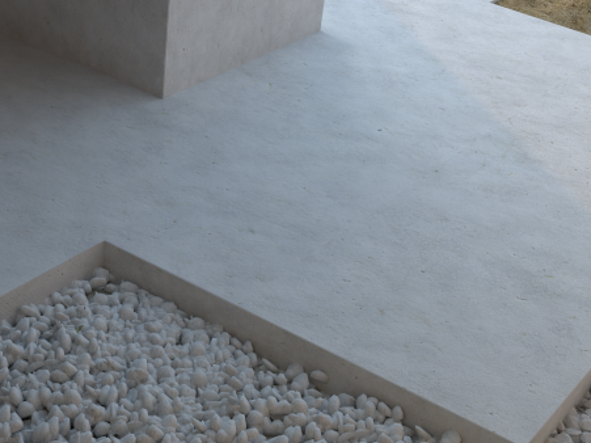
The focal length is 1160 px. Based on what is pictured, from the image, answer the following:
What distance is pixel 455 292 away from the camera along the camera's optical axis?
296 centimetres

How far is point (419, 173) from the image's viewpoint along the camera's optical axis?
11.6 feet

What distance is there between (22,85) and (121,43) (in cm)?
34

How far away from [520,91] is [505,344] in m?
1.62

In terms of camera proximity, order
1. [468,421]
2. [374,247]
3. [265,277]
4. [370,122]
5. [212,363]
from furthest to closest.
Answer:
[370,122] → [374,247] → [265,277] → [212,363] → [468,421]

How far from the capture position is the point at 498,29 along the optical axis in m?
4.72

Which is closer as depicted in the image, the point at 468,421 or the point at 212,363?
the point at 468,421

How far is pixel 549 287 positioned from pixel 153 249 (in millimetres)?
1038

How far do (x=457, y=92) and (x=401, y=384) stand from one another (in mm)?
1751

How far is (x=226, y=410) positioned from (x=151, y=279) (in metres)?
0.51

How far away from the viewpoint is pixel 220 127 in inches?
143

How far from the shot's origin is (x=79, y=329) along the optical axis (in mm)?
2764

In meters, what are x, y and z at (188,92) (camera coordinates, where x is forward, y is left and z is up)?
(3.82, 0.35, 0.42)

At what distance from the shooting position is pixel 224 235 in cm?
307

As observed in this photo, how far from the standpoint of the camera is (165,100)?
3.75 metres

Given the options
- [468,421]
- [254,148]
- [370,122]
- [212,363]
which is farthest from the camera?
[370,122]

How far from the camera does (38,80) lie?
12.3 ft

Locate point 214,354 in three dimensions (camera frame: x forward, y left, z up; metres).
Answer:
(2.74, 0.19, -0.32)

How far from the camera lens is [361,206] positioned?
330 centimetres

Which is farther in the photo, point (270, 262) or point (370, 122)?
point (370, 122)

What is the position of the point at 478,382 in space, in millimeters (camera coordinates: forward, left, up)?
(2640, -422, -369)

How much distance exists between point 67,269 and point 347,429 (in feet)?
2.77

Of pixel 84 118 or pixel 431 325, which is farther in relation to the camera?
pixel 84 118
